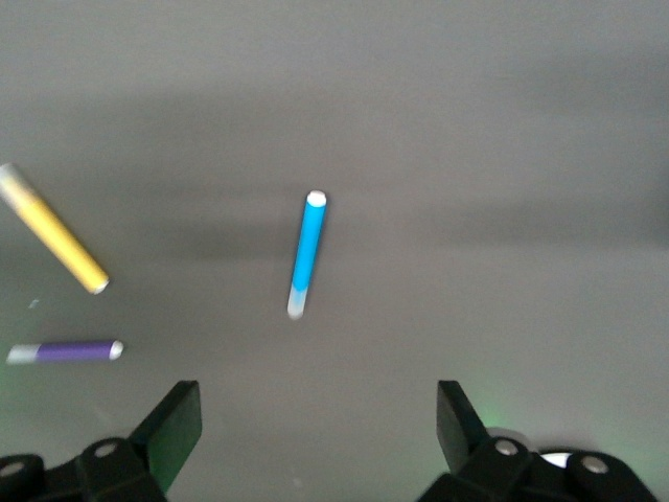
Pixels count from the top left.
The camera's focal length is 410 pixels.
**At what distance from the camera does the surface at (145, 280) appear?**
Around 38.5 cm.

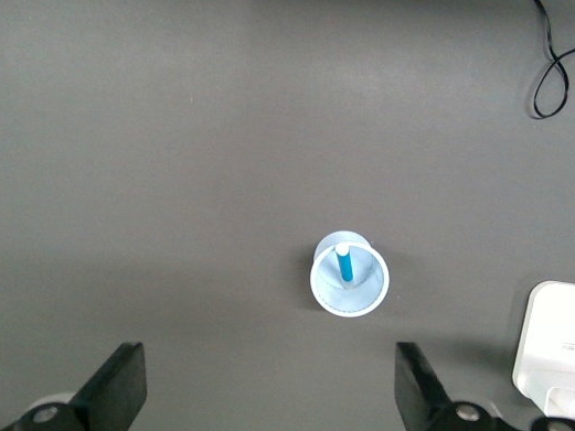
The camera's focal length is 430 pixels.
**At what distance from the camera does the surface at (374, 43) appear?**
Around 54.2 cm.

